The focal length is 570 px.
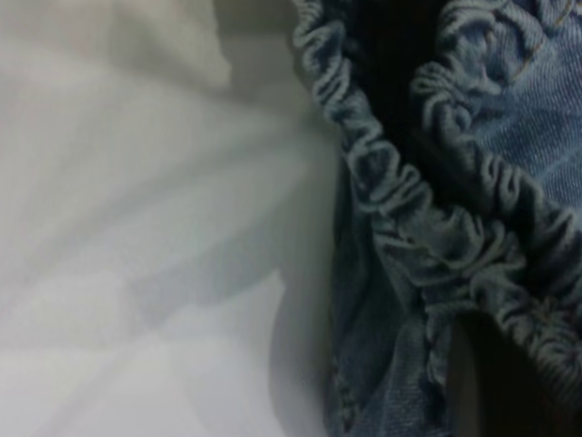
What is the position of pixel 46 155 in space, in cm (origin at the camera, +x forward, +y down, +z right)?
(11.5, -1.2, -4.8)

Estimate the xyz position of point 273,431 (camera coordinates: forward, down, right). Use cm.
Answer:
(19.7, 7.3, -0.6)

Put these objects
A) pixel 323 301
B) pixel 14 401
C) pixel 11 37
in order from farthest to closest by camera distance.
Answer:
1. pixel 323 301
2. pixel 14 401
3. pixel 11 37

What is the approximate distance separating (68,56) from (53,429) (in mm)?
91

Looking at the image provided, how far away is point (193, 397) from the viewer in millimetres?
168

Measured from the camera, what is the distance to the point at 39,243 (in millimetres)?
122

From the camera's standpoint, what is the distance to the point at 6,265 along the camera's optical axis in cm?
12.0

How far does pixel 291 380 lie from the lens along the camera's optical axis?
0.628 ft

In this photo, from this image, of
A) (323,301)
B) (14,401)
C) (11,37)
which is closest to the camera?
(11,37)

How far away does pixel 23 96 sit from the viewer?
4.23 inches

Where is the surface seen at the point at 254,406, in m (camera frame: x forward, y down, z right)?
(0.186, 0.061, -0.012)

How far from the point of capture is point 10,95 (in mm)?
106

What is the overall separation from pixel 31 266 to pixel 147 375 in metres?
0.048

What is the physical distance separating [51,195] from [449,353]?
0.299 ft

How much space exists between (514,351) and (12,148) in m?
0.102

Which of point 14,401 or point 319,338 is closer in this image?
point 14,401

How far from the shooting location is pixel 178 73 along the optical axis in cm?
12.3

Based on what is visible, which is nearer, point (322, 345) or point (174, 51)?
point (174, 51)

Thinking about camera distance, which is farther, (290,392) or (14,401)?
(290,392)

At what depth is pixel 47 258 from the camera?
4.90 inches

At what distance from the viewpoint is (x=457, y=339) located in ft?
0.392

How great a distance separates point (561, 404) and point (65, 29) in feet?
0.361
